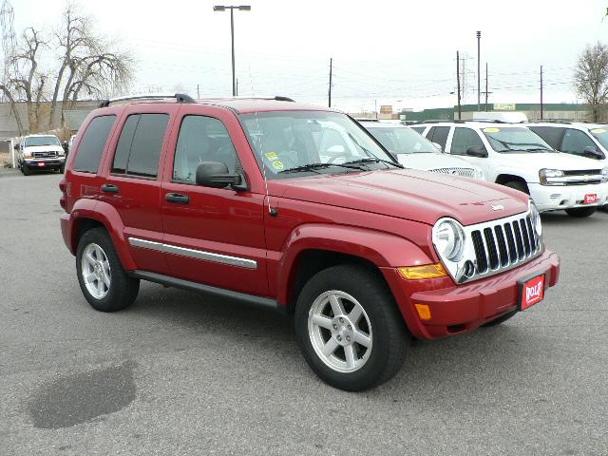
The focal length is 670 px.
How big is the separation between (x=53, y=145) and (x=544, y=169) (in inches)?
998

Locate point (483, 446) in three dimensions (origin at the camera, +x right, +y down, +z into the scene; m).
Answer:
(0.91, 1.11, 3.41)

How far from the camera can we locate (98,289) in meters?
6.17

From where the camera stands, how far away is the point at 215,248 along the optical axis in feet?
15.8

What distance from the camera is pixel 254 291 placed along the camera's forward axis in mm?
4652

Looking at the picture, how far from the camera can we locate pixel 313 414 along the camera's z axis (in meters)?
3.83

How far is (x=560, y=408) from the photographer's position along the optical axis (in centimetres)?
383

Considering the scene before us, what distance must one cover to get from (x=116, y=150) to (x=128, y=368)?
2.04m

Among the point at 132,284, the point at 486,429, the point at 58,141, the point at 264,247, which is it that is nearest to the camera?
the point at 486,429

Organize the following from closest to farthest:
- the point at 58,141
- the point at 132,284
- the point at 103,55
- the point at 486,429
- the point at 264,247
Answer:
the point at 486,429 → the point at 264,247 → the point at 132,284 → the point at 58,141 → the point at 103,55

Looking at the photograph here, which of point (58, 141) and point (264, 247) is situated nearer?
point (264, 247)

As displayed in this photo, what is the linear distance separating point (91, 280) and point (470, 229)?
377 cm

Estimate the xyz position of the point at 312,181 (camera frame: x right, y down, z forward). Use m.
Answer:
(0.05, -0.31, 4.49)

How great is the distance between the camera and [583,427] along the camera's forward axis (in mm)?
3592

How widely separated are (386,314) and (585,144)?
10762 mm

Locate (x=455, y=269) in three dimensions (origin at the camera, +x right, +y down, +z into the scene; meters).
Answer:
(0.86, 0.24, 3.82)

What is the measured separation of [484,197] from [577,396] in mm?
1343

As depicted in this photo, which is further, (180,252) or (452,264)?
(180,252)

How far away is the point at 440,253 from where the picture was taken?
12.4ft

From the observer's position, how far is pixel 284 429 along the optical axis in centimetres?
364

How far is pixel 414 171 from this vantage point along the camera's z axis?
5.20 metres

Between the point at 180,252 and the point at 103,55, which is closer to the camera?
the point at 180,252

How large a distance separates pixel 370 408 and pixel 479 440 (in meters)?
0.68
